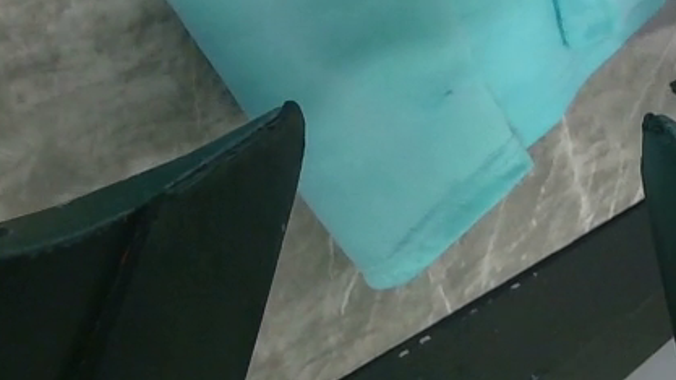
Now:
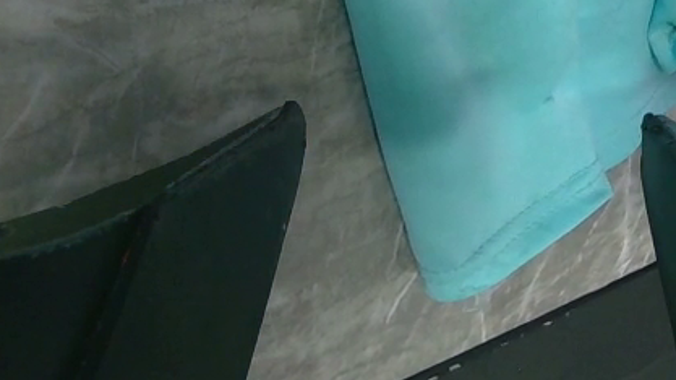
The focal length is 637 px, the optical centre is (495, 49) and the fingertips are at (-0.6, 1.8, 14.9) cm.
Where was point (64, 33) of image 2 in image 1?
out of view
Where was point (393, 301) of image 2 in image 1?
[342, 294]
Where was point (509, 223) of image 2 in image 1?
[432, 210]
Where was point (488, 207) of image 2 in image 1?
[405, 200]
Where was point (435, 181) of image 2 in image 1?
[344, 188]
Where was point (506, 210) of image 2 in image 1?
[426, 200]
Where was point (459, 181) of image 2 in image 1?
[366, 184]
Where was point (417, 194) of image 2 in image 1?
[329, 203]
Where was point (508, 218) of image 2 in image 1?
[429, 206]
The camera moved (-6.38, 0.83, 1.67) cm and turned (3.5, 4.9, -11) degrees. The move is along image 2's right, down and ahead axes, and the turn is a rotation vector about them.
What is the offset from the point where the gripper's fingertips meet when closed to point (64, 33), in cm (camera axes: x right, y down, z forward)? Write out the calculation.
Match in image 1: out of view, so can't triangulate
Depth by eye: about 13.1 cm
Right of the camera = (x - centre x) * depth / focal length = (64 - 495) * 13.1 / 637 = -8.9 cm
Down from the camera = (y - centre y) * depth / focal length = (33 - 49) * 13.1 / 637 = -0.3 cm
From the fingertips = (right, down, depth) - fingertips = (-8.9, -0.3, 13.1) - (-0.6, 1.8, 14.9) = (-8.3, -2.1, -1.8) cm
Between the fingers? no
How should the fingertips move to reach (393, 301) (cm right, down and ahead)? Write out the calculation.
Match in image 1: (342, 294)
Lens distortion: small
With the camera's turn undone = (342, 294) rotated by (-3.5, -4.9, 11) degrees = (228, 306)
Shift in x = 228 - 393 = -165 px
Pixels from centre = 228 - 495 = -267 px
Depth = (focal length * move right - pixels from centre * move ahead) / shift = (637 * (-6.38) - (-267) * 1.67) / (-165) = (-4064.06 - (-445.89)) / (-165) = -3618.17 / (-165) = 21.9 cm
Right of the camera = (x - centre x) * depth / focal length = (393 - 495) * 21.9 / 637 = -3.5 cm
Down from the camera = (y - centre y) * depth / focal length = (301 - 49) * 21.9 / 637 = 8.7 cm
From the fingertips = (right, down, depth) - fingertips = (-3.5, 8.7, 21.9) - (-0.6, 1.8, 14.9) = (-2.9, 6.9, 7.0) cm
Between the fingers? no
